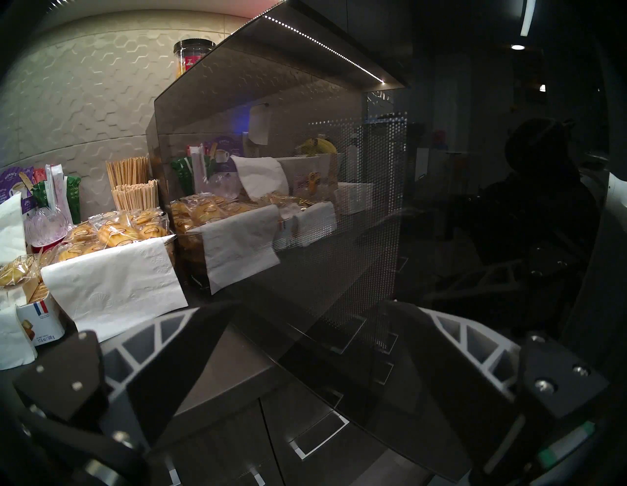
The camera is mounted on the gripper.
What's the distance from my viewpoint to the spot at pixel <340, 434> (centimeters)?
approximately 42.2 centimetres
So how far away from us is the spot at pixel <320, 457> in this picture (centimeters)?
approximately 40.9 centimetres
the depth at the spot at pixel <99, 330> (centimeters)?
approximately 28.1 centimetres
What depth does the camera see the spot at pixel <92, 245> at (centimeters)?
approximately 32.7 centimetres
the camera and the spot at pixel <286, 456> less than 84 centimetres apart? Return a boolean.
true
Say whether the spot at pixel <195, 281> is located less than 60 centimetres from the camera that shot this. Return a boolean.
true
